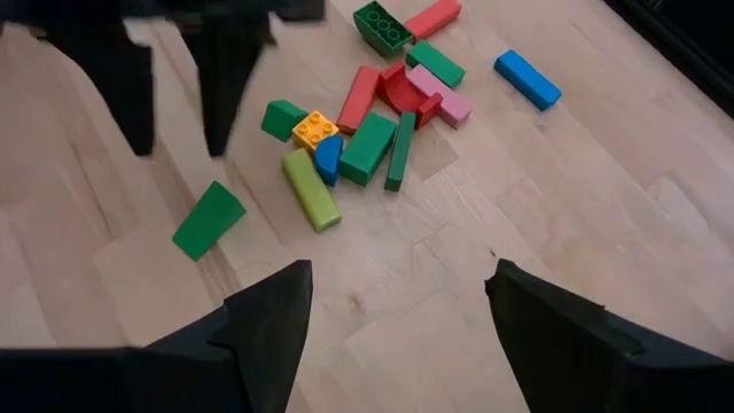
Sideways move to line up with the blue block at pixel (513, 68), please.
Right 14.3 cm.
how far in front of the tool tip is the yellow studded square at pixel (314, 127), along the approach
25.6 cm.
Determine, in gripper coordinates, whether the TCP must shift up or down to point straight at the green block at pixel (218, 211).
Down.
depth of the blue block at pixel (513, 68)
39.7 cm.
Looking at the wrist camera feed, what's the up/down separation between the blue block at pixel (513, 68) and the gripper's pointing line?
Up 5.8 cm.
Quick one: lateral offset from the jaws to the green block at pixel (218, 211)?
Left 14.1 cm.
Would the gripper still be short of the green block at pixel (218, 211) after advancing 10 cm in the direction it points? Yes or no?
Yes.
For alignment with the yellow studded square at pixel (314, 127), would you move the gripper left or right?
Left.
